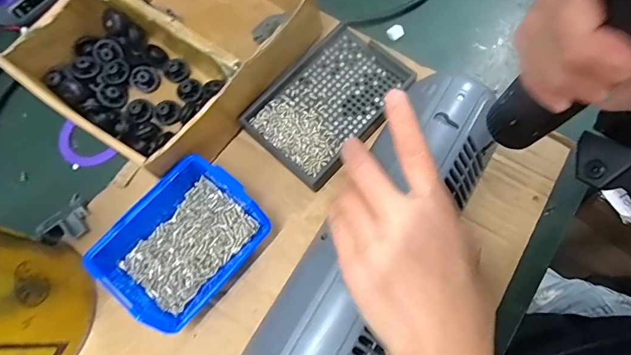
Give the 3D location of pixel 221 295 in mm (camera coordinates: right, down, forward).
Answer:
(-72, 92, 342)

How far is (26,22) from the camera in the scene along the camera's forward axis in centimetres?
44.6

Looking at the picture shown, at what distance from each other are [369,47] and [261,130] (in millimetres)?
125

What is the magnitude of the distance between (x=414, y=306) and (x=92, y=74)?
1.125 ft

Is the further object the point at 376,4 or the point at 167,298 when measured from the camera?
the point at 376,4

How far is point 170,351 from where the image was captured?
330mm

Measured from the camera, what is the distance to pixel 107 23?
403 millimetres

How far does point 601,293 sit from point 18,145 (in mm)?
612

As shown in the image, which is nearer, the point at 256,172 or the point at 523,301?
the point at 523,301

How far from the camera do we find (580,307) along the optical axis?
422 mm

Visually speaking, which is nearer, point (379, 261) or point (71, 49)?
point (379, 261)

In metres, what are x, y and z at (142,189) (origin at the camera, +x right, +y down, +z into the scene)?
(-0.146, 0.009, 0.379)

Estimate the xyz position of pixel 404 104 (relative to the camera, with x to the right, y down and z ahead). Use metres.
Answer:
(0.056, -0.045, 0.256)

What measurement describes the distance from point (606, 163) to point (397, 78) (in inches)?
7.47

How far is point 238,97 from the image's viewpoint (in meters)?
0.362

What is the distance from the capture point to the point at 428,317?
0.700 ft

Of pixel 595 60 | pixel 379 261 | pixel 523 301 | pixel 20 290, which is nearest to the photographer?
pixel 595 60

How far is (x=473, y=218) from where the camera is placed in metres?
0.343

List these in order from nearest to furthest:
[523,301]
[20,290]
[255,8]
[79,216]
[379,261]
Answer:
[379,261], [20,290], [523,301], [79,216], [255,8]

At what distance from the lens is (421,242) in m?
0.226

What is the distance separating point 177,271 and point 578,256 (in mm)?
621

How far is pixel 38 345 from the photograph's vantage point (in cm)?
30.1

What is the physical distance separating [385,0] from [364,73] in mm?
119
